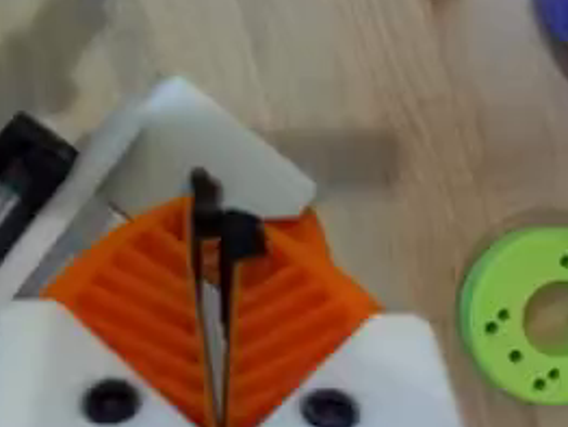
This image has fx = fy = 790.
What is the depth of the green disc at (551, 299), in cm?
39.1
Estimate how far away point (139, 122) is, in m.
0.207
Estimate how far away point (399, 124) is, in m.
0.396
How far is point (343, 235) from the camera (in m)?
0.399
